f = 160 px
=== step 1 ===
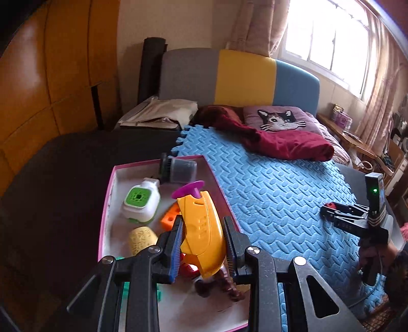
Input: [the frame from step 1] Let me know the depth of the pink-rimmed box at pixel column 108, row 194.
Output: 230 millimetres, roughly.
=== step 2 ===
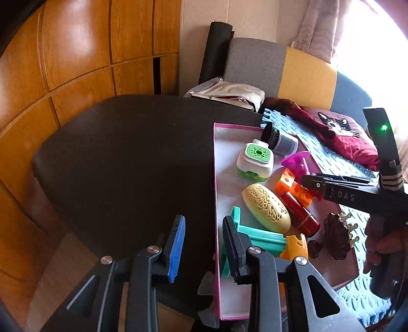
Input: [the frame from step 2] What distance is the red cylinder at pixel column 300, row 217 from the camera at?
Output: About 163 millimetres.
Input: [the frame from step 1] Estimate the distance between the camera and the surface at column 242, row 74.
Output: Depth: 801 millimetres.
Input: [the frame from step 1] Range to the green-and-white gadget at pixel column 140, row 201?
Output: Maybe 207 millimetres.
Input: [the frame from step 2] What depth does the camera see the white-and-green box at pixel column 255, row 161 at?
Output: I'd estimate 198 millimetres.
